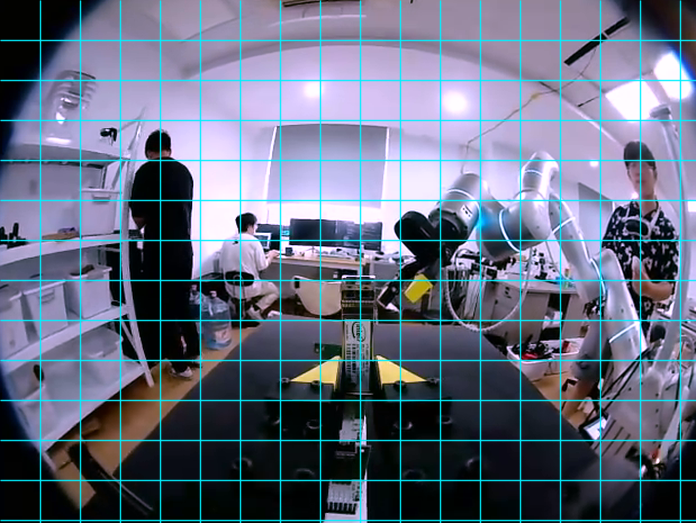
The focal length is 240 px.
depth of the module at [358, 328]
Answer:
Roughly 12 cm.
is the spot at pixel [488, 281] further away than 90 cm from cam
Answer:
Yes.
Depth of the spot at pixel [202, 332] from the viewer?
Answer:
Roughly 169 cm.
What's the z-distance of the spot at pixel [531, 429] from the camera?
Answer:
Roughly 23 cm.
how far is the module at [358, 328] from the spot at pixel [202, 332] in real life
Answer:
Roughly 208 cm.
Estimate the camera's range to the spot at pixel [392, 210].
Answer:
Roughly 303 cm.
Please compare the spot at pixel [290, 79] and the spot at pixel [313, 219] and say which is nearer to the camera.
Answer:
The spot at pixel [290, 79].
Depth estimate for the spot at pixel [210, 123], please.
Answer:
Roughly 206 cm.
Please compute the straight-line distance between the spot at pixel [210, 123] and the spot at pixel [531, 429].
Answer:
Roughly 326 cm.
